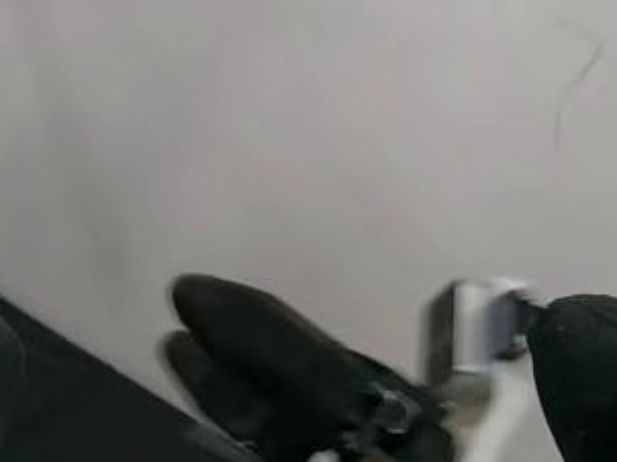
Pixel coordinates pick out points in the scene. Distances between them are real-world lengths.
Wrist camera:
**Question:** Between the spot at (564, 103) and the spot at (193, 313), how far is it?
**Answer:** The straight-line distance between the spot at (193, 313) and the spot at (564, 103) is 41.2 centimeters.

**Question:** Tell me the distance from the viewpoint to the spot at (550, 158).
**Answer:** Measured from the camera, the spot at (550, 158) is 63.3 centimeters away.

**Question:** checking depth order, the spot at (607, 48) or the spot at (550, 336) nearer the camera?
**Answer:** Comparing the spot at (607, 48) with the spot at (550, 336), the nearer to the camera is the spot at (550, 336).

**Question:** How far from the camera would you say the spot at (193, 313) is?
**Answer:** Seen from the camera, the spot at (193, 313) lies at a depth of 30.7 centimeters.

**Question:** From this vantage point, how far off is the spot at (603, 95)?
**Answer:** The spot at (603, 95) lies at roughly 62.3 centimeters from the camera.

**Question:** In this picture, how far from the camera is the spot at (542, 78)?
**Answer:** The estimated depth of the spot at (542, 78) from the camera is 63.0 centimeters.

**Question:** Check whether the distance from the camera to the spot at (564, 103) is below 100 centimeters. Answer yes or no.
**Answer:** Yes

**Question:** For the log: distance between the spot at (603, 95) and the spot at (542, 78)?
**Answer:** The actual distance between the spot at (603, 95) and the spot at (542, 78) is close to 4.4 centimeters.

